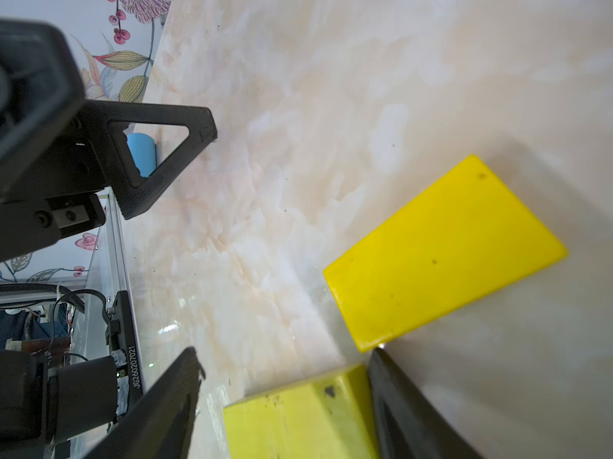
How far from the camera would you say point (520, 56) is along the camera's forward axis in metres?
0.076

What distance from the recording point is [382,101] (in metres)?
0.103

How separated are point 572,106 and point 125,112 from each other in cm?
17.1

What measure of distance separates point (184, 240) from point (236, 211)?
0.254 feet

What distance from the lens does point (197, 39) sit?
0.225 meters

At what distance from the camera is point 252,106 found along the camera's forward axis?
161mm

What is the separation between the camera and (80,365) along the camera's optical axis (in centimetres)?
24.4

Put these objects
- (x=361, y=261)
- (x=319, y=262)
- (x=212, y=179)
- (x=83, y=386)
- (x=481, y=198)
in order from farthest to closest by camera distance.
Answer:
(x=83, y=386) → (x=212, y=179) → (x=319, y=262) → (x=361, y=261) → (x=481, y=198)

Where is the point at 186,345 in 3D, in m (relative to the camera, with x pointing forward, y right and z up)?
(0.199, -0.095, -0.085)

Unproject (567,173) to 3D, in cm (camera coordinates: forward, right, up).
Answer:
(6.9, 6.5, 1.3)

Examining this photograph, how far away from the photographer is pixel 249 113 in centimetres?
16.2

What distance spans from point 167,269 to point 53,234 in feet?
0.466

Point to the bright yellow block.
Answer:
(441, 253)

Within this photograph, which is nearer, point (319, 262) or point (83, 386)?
point (319, 262)

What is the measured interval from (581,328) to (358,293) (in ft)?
0.175

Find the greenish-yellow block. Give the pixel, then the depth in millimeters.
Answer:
(299, 412), 103 millimeters

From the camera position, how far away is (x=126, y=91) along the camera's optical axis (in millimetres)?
361

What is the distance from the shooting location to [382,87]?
104mm

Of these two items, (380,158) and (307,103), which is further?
(307,103)
